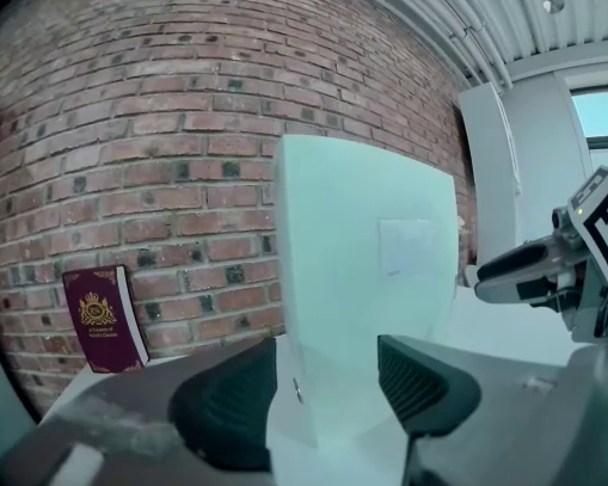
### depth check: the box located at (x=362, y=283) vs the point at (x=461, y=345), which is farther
point at (x=461, y=345)

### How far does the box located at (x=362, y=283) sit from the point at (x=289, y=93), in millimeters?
531

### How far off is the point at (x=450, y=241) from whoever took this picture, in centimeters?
19

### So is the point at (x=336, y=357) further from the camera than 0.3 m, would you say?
No.

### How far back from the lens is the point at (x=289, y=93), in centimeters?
41

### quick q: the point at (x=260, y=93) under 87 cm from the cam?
Yes.

